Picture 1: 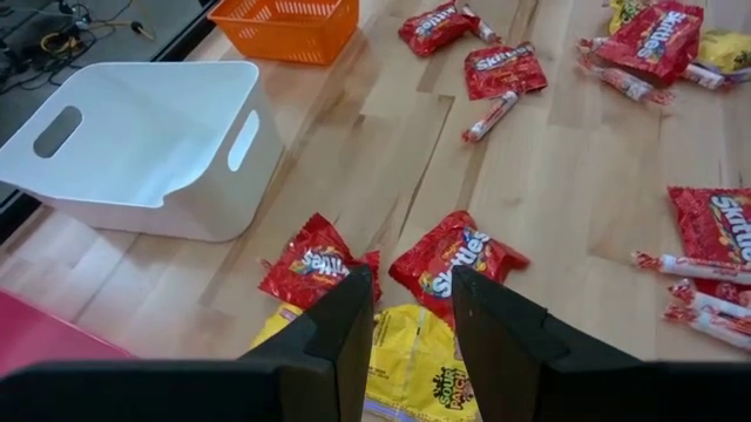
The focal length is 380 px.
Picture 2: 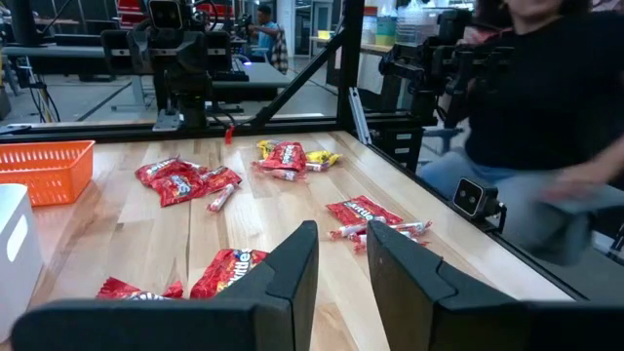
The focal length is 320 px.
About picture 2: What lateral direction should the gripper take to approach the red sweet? Left.
